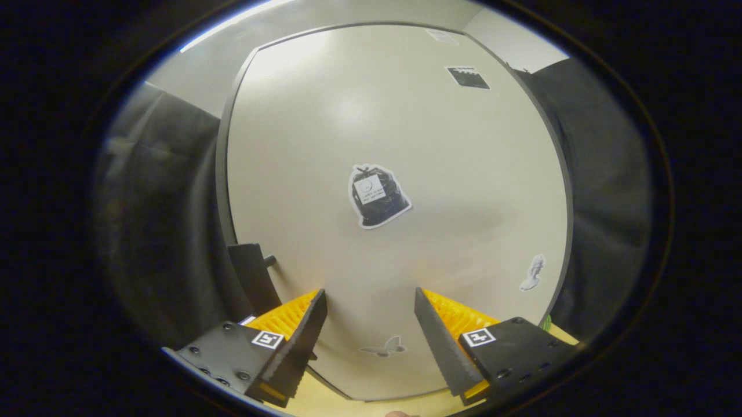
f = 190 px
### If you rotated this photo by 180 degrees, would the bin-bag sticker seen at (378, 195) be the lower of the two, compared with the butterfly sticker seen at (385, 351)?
Yes

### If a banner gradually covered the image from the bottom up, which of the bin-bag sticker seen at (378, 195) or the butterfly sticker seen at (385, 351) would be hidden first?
The butterfly sticker

